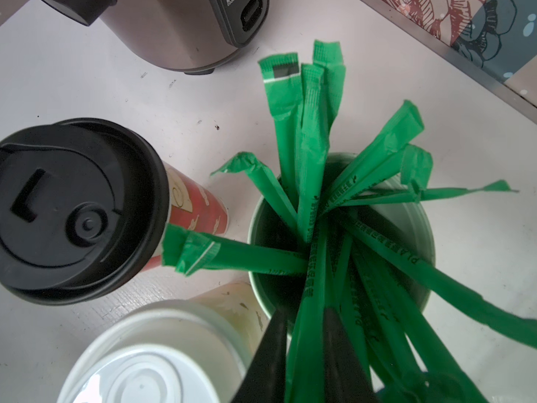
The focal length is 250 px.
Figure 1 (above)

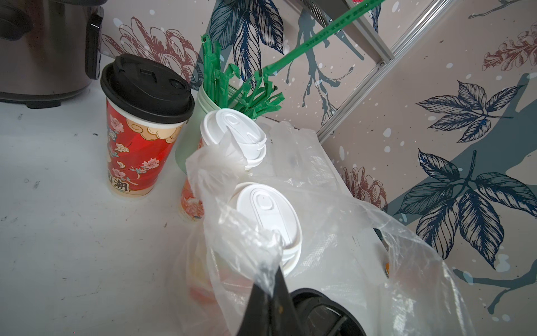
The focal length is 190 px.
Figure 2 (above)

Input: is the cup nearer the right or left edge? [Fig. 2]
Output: left
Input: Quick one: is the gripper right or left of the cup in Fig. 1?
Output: right
